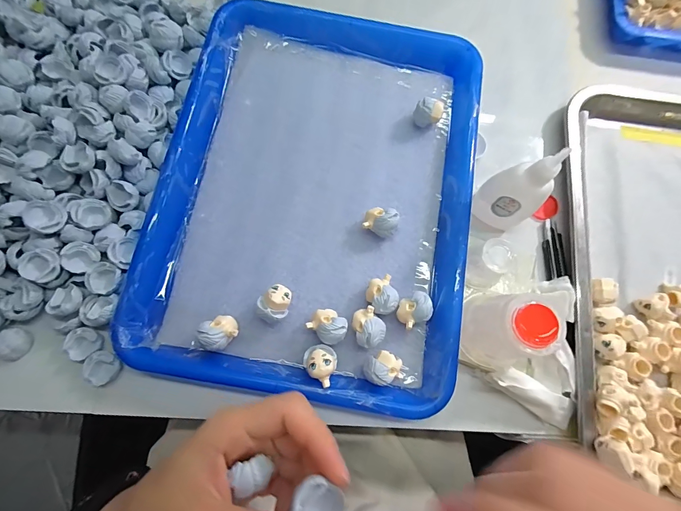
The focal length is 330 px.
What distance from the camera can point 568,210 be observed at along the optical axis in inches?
11.48

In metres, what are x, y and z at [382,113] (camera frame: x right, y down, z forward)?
(0.038, -0.132, 0.312)

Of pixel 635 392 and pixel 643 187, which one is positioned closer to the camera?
pixel 635 392

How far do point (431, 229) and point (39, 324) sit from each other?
1.051 feet

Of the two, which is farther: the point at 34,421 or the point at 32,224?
the point at 34,421

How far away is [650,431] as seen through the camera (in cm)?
24.6

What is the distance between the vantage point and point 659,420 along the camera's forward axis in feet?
0.804

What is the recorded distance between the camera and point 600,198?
309mm

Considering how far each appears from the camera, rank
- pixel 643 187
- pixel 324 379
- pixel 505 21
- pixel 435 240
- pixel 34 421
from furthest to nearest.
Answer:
1. pixel 34 421
2. pixel 505 21
3. pixel 643 187
4. pixel 435 240
5. pixel 324 379

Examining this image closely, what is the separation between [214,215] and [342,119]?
0.472 ft

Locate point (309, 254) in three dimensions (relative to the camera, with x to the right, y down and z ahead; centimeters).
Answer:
(-2.6, -0.1, 27.9)

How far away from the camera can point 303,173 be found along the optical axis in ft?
0.978

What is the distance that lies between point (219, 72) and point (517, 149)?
28.8 centimetres

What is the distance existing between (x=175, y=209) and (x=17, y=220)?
10.1 cm

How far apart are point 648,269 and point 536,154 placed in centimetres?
13.9

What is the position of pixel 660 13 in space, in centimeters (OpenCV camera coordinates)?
(32.4, -24.4, 34.2)

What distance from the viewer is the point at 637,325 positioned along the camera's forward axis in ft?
0.867

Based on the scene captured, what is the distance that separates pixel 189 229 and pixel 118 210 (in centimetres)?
5.5

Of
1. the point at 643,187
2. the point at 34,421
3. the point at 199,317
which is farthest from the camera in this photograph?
the point at 34,421

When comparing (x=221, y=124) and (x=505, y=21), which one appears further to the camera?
(x=505, y=21)

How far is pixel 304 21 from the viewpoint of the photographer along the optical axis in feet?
1.052

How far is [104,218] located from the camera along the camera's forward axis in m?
0.263

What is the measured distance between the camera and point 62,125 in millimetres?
254
